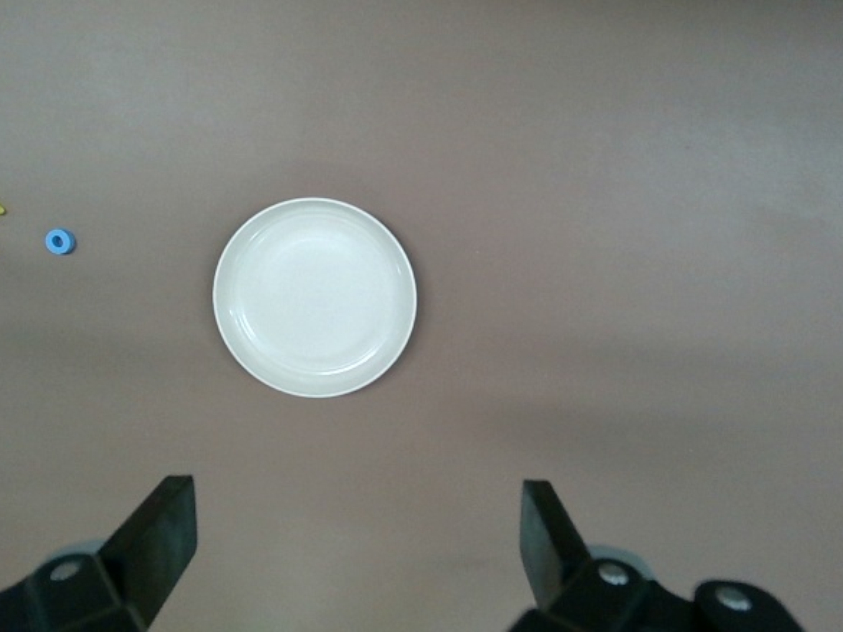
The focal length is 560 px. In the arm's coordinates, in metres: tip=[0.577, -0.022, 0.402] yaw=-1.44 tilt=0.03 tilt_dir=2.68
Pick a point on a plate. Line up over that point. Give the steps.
Plate: at (315, 280)
Spot straight below the gripper: (391, 294)
Offset right in the image ≈ -0.076 m
Offset up in the image ≈ 0.013 m
Image right, in the arm's axes = (cos(yaw), sin(yaw)) = (cos(-1.44), sin(-1.44)) = (0.130, -0.991)
Image up, in the arm's axes = (-sin(yaw), cos(yaw)) = (0.991, 0.130)
Move = offset right · image right + offset up · image up = -0.076 · (0.130, -0.991) + 0.013 · (0.991, 0.130) = (0.003, 0.077) m
Target = tip + move = (0.577, -0.022) + (0.003, 0.077) = (0.580, 0.055) m
Length of the move = √(0.003² + 0.077²) = 0.077 m
Lined up before moving (within 0.02 m)? 0.077 ≥ 0.02, so no
